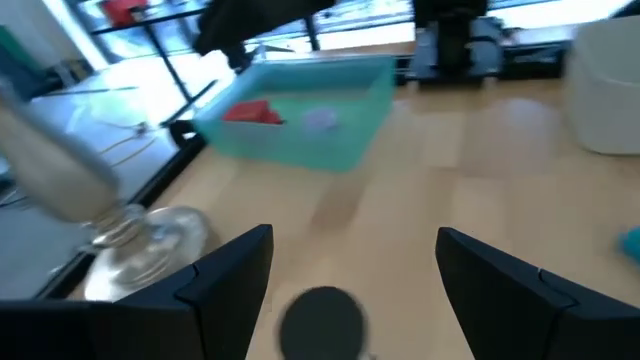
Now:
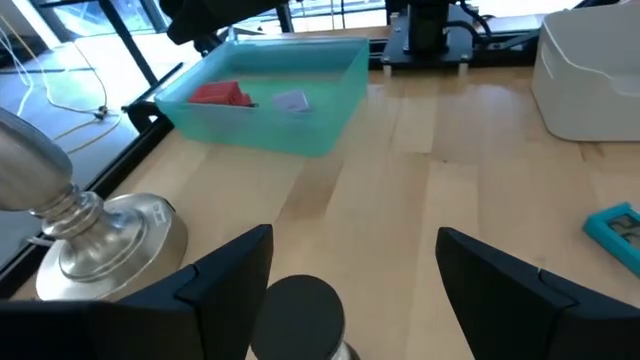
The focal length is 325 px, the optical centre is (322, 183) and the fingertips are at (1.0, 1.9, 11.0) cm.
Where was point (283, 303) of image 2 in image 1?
[309, 313]
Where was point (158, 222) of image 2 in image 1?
[195, 233]
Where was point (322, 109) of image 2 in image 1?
[348, 125]
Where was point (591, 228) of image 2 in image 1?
[628, 247]
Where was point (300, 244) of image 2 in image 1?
[325, 257]
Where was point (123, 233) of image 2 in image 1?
[162, 243]
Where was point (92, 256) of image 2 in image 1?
[135, 264]
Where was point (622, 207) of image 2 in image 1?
out of view
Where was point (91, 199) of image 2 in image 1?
[135, 211]
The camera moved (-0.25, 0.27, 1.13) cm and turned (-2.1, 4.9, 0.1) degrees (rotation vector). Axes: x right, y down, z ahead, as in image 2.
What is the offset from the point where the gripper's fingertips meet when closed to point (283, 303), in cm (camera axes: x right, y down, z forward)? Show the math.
In image 1: (309, 313)
Lens distortion: small
Without the rotation = (309, 313) rotated by (2.1, -4.9, -0.1) degrees = (282, 300)
Shift in y = 300 − 303 = -3 px, too small to triangulate
Depth by eye ≈ 15.8 cm
Right of the camera = (x − centre x) × depth / focal length = (283 − 322) × 15.8 / 325 = -1.9 cm
Down from the camera = (y − centre y) × depth / focal length = (303 − 183) × 15.8 / 325 = 5.8 cm
Offset = (right, down, depth) − fingertips = (-1.9, 5.8, 15.8) − (1.0, 1.9, 11.0) = (-2.9, 3.9, 4.8) cm
Between the fingers? no
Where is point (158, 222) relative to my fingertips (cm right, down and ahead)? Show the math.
In image 1: (195, 233)
Lens distortion: small
Without the rotation = (195, 233) rotated by (2.1, -4.9, -0.1) degrees = (163, 223)
Shift in x = 163 − 158 = 5 px, too small to triangulate
Depth by eye ≈ 30.8 cm
Right of the camera ≈ -15.7 cm
Down from the camera ≈ 3.7 cm
Offset = (right, down, depth) − fingertips = (-15.7, 3.7, 30.8) − (1.0, 1.9, 11.0) = (-16.7, 1.8, 19.8) cm
Between the fingers? no
